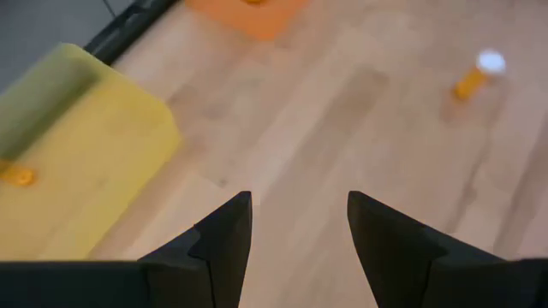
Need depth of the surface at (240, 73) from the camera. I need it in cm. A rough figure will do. 39 cm, roughly.
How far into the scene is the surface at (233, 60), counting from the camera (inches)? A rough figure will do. About 16 in.
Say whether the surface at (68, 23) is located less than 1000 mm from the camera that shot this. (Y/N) N
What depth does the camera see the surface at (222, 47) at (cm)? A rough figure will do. Roughly 40 cm from the viewpoint.
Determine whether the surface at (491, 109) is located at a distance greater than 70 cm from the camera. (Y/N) N
